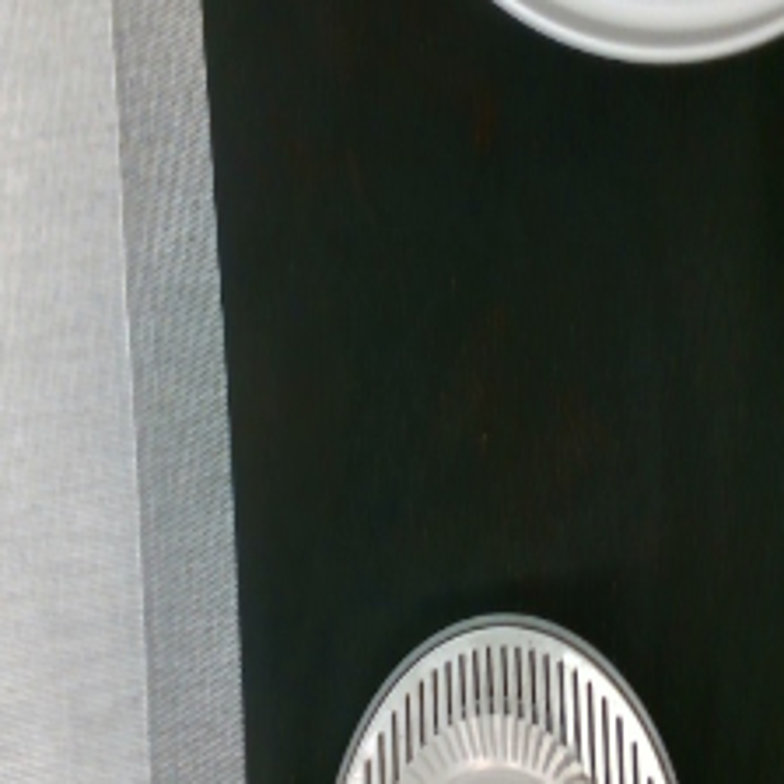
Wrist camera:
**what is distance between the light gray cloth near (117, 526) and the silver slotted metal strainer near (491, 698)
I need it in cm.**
17.2 centimeters.

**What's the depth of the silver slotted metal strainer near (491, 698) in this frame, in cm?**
35.3 centimeters.

